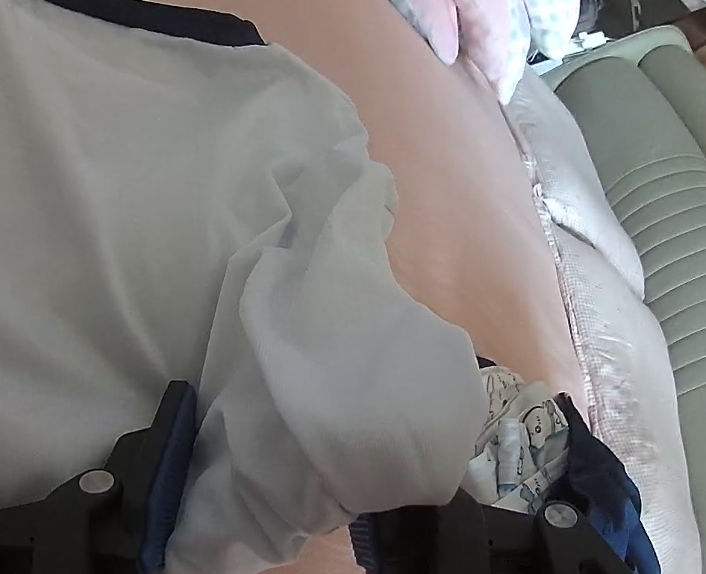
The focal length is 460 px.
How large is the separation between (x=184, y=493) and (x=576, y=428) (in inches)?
9.66

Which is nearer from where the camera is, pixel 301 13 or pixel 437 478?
pixel 437 478

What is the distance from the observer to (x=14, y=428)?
77mm

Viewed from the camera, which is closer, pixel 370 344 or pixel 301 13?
pixel 370 344

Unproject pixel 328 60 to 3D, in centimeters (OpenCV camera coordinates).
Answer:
(-1.2, -16.2, 30.4)

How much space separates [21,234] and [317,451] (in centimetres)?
9.2

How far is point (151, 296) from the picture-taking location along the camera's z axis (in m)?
0.119

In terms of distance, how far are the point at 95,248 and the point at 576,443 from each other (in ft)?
0.860

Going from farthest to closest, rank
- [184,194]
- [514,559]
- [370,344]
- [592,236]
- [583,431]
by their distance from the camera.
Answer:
1. [592,236]
2. [583,431]
3. [184,194]
4. [370,344]
5. [514,559]

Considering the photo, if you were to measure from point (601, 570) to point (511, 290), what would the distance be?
1.155 feet

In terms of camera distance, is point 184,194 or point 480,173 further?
point 480,173

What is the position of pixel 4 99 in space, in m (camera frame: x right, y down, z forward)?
(-0.098, -0.055, 0.097)

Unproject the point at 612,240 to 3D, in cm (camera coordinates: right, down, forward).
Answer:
(48.2, -7.9, 75.1)

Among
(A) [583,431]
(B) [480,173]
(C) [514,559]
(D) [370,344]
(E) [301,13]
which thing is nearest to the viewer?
(C) [514,559]

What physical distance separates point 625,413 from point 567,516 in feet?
1.692

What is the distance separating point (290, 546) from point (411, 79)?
0.436m

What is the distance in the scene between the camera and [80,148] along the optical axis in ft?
0.379

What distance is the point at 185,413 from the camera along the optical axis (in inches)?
3.81

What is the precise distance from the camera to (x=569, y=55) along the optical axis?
1232 millimetres

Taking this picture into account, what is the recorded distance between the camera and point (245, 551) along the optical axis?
0.083 m

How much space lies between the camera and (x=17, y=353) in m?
0.085

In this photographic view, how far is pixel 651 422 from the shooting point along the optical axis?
517 mm

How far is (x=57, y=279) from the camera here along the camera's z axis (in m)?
0.100
